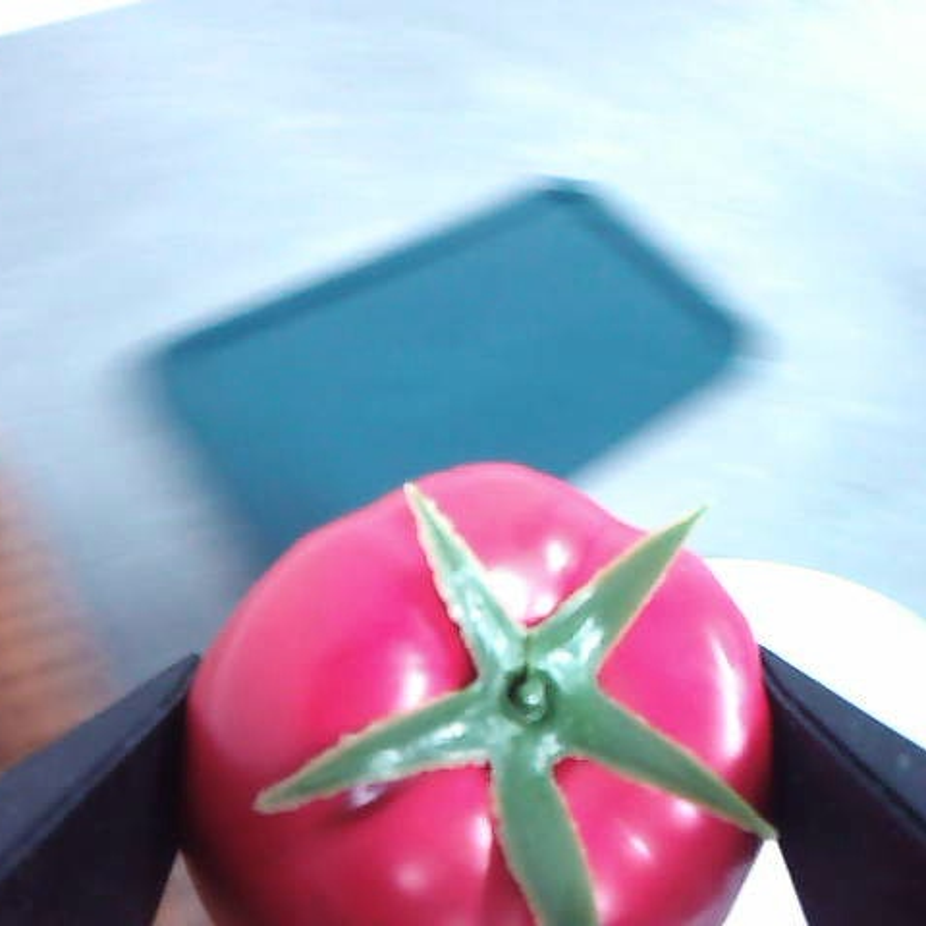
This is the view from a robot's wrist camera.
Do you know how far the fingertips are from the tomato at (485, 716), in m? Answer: 0.038 metres
